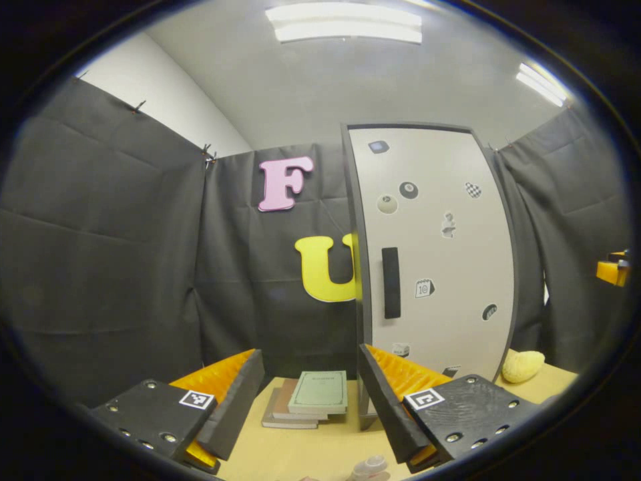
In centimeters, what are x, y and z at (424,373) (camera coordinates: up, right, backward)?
(-8.7, 6.2, -9.0)

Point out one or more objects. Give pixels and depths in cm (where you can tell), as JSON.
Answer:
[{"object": "table", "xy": [298, 454]}, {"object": "cabinet", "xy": [432, 254], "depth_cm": 41.7}, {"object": "black vertical handle", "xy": [391, 282], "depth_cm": 39.6}]

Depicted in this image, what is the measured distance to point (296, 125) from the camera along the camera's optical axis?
216.3 cm

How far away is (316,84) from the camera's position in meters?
1.530

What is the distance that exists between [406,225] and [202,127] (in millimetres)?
1920

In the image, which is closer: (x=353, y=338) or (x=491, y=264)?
(x=491, y=264)

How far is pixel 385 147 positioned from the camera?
1.579 ft

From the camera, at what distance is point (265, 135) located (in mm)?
2293

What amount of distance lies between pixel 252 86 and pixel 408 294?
2.248m

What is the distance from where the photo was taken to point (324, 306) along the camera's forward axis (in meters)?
0.881

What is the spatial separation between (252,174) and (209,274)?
2.127 feet

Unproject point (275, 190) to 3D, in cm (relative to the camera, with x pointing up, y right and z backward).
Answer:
(29.0, -22.9, -105.0)

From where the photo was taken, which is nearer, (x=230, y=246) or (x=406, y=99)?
(x=230, y=246)

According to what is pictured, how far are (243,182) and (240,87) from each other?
1.419 meters

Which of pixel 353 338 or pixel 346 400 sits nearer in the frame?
pixel 346 400

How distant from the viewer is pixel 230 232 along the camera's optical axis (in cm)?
100.0

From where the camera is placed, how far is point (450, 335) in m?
0.383

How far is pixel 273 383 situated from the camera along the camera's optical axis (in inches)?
30.68
